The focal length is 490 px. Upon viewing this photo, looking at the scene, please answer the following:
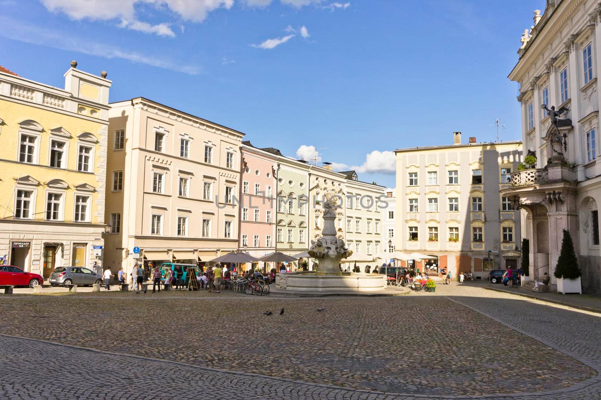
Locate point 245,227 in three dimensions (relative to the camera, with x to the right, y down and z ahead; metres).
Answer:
(-5.74, 2.82, 51.50)

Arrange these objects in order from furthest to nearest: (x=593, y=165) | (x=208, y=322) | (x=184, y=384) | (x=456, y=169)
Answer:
(x=456, y=169) > (x=593, y=165) > (x=208, y=322) > (x=184, y=384)

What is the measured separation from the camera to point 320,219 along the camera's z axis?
217 feet

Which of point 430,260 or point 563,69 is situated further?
point 430,260

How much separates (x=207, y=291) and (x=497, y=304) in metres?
15.7

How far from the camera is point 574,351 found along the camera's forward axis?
35.8 ft

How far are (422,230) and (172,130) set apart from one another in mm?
29285

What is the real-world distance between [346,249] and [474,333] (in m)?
16.1

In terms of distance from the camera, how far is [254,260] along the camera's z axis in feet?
106

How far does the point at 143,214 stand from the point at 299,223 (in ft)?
81.7

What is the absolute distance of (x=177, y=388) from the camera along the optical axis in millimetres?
7465

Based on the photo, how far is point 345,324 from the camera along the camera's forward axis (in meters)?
14.8

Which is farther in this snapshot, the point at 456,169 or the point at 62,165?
the point at 456,169

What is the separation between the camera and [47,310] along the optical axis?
1717 centimetres

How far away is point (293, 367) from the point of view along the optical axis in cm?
919

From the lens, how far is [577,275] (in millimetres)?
25141

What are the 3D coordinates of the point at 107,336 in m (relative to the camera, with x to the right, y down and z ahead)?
(-4.71, 3.33, 12.05)

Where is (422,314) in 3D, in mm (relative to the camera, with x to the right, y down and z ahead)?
(4295, 4037, 17406)

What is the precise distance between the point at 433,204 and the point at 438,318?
40.5 m

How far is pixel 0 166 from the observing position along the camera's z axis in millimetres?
30781

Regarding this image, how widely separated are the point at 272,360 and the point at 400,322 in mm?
6635

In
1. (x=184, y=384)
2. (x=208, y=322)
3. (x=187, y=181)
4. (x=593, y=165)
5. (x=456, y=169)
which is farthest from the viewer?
(x=456, y=169)

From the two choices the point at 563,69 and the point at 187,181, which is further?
the point at 187,181
